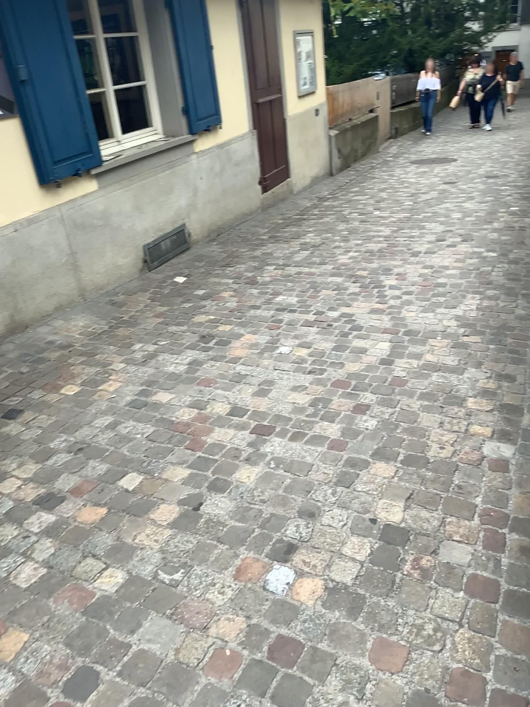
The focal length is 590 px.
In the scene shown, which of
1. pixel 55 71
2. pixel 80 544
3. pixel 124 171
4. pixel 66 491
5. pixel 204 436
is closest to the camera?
pixel 80 544

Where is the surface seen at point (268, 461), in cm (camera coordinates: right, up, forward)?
(2, -46, 232)

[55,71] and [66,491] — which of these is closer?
[66,491]

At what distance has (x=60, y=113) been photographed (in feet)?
12.1

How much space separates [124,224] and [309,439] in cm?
285

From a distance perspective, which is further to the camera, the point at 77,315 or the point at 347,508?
the point at 77,315

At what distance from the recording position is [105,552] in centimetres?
193

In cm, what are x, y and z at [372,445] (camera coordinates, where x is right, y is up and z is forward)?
(44, -40, 236)

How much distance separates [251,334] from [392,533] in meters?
1.81

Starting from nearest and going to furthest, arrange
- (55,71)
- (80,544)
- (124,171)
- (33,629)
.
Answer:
(33,629), (80,544), (55,71), (124,171)

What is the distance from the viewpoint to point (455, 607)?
1622 millimetres

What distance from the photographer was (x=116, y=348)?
11.3ft

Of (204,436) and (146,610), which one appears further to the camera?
(204,436)

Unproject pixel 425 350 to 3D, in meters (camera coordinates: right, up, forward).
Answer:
(0.85, -0.03, 3.11)

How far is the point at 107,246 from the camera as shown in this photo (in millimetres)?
4477

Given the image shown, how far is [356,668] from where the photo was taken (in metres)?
1.48

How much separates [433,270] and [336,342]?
1485 millimetres

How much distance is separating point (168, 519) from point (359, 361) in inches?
54.8

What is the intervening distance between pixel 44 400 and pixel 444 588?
209 cm

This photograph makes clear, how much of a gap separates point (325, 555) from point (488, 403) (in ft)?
3.85

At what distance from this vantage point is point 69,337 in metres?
3.65

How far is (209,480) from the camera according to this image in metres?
2.24

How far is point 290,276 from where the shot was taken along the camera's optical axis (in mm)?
4504
